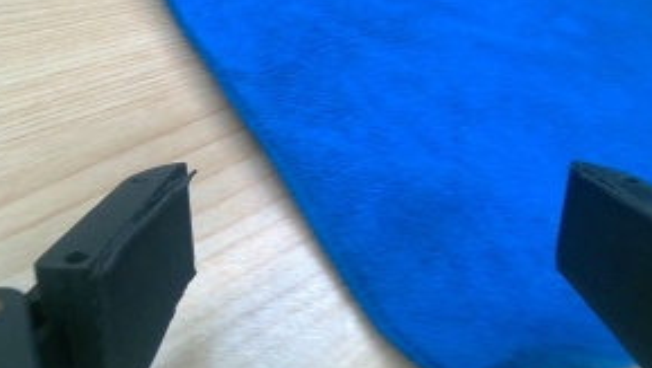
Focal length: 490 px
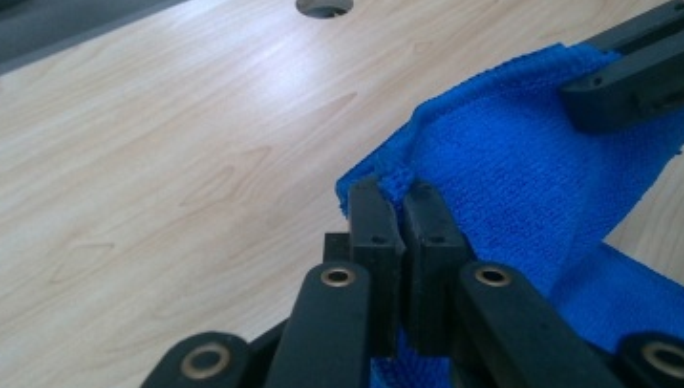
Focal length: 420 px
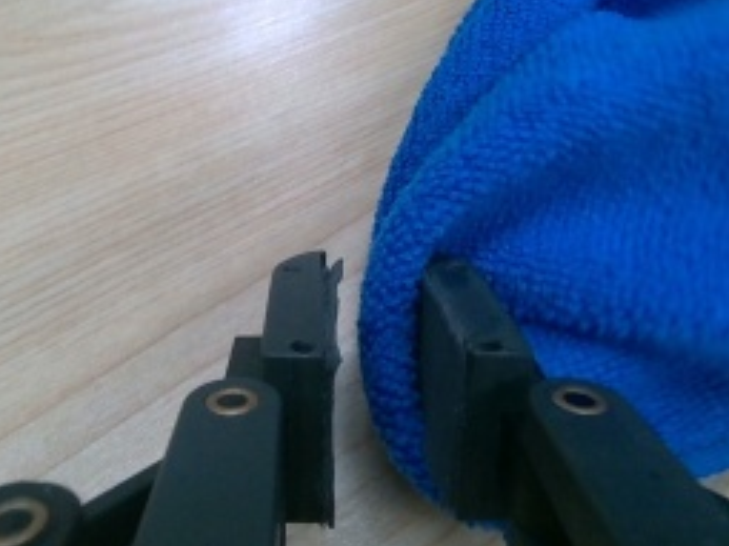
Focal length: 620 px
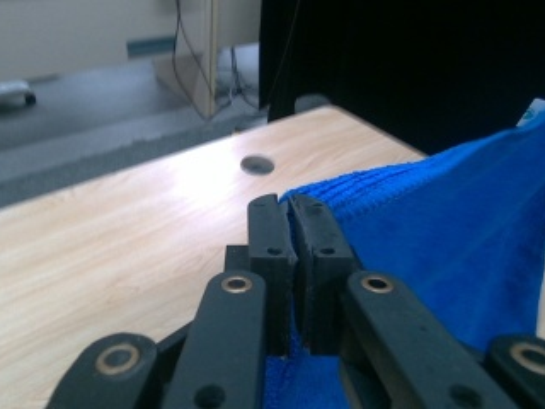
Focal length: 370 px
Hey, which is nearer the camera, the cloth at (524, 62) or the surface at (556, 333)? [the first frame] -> surface at (556, 333)
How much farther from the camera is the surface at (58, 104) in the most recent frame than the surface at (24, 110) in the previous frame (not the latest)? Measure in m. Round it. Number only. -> 1.57
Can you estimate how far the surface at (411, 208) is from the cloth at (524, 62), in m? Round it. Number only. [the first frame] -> 0.09
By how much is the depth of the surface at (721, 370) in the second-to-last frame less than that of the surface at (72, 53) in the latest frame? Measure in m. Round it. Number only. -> 1.20
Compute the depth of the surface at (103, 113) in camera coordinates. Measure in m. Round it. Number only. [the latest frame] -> 1.71
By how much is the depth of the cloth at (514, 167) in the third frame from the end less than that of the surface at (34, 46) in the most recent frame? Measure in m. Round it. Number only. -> 1.08
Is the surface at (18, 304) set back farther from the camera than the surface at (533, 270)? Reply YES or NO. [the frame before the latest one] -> YES
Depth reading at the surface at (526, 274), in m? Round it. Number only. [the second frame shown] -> 0.12
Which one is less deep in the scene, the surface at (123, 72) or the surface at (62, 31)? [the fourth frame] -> surface at (62, 31)
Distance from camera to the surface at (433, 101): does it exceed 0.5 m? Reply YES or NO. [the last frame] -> YES
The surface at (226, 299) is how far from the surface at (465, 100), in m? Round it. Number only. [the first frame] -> 0.11
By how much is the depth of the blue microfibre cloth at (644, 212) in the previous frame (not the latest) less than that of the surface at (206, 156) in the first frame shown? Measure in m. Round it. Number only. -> 0.04
